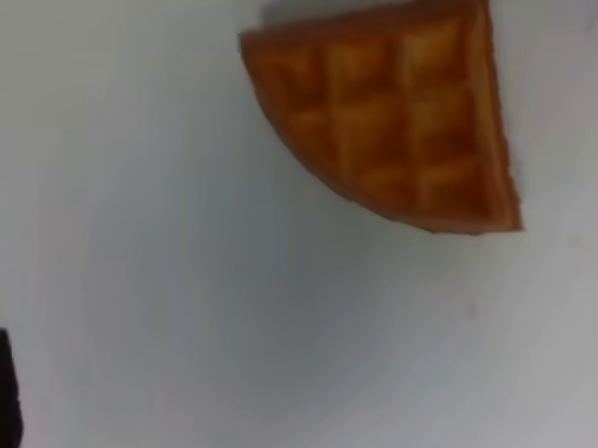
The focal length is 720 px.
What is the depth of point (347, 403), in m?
0.260
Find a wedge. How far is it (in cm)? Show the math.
Pixel: (394, 109)
Edge pixels: (277, 132), (499, 100)
Span in the image = sqrt((499 - 277)^2 + (132 - 100)^2) = 224 px
True span ≈ 7.2 cm
Depth = focal length * true span / span in the image = 720 * 7.2 / 224 = 23.1 cm
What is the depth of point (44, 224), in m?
0.263
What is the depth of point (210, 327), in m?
0.262
